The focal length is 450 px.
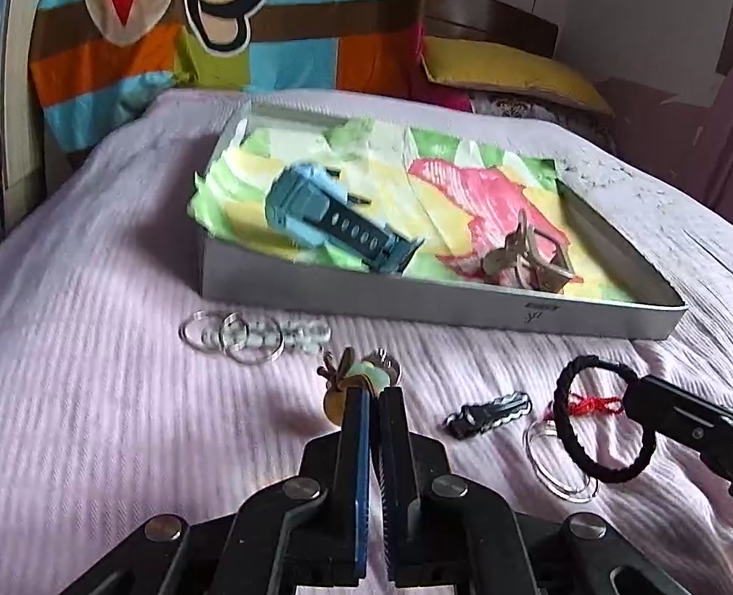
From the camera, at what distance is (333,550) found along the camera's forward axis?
0.067m

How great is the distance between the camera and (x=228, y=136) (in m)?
0.317

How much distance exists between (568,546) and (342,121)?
0.401m

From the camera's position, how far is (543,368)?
0.793ft

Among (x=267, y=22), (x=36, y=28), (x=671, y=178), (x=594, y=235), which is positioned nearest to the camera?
(x=594, y=235)

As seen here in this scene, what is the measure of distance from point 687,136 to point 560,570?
1.467m

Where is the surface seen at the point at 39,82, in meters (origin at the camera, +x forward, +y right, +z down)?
(0.915, -0.943, -0.609)

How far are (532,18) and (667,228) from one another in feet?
5.133

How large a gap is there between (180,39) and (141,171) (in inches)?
40.83

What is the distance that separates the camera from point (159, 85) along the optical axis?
1.021 metres

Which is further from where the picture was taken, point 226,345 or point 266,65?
point 266,65

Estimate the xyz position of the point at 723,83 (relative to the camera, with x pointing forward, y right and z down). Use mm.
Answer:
(857, 1017, -602)

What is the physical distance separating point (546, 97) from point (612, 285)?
3.642ft

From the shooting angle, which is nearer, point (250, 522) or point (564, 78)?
point (250, 522)

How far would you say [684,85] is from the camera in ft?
3.408

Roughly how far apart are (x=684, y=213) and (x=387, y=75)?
1.093 metres

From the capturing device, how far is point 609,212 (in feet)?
1.507

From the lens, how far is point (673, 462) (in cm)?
19.4

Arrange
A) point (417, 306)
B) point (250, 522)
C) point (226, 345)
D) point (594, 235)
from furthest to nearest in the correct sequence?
point (594, 235) > point (417, 306) > point (226, 345) > point (250, 522)

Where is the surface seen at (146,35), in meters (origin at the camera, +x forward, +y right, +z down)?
(0.952, -0.601, -0.704)

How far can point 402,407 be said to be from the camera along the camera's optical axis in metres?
0.110

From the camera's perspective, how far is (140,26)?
93.9 centimetres

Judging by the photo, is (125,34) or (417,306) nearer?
(417,306)
